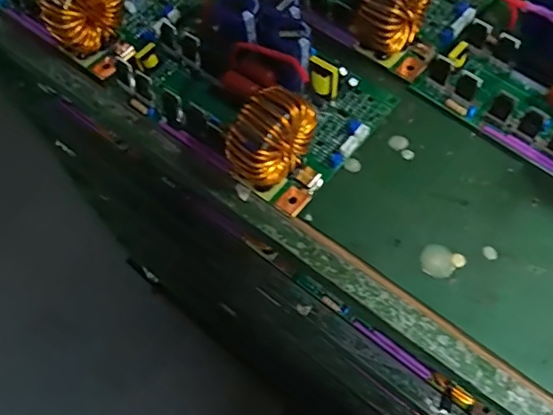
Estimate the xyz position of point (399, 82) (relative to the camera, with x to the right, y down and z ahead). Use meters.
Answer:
(0.101, -0.102, 0.431)

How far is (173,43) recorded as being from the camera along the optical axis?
443mm

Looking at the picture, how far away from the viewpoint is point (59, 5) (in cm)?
41.4

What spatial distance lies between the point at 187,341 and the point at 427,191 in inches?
36.89

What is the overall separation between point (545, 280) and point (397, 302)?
0.103m

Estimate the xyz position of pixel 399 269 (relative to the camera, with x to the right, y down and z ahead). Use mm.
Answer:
(84, 42, 356)

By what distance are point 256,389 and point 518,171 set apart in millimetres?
921

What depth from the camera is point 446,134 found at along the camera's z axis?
404mm

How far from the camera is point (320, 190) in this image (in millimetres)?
387

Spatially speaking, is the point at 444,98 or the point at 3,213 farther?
the point at 3,213

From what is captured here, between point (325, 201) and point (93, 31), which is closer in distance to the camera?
point (325, 201)

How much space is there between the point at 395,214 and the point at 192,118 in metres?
0.167

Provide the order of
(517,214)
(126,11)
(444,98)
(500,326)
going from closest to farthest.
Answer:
(500,326) → (517,214) → (444,98) → (126,11)

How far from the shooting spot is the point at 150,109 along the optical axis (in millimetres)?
419

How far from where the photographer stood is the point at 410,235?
1.209 feet

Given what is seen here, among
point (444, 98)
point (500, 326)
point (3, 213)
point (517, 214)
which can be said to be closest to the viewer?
point (500, 326)

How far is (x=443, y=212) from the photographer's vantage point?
0.377 meters

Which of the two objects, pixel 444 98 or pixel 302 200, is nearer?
pixel 302 200

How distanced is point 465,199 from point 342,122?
0.108m

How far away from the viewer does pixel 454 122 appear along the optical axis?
0.408 m

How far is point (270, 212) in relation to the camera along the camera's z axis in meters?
0.375

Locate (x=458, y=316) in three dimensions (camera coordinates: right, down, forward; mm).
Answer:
(118, 70, 339)

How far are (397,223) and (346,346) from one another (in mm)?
129
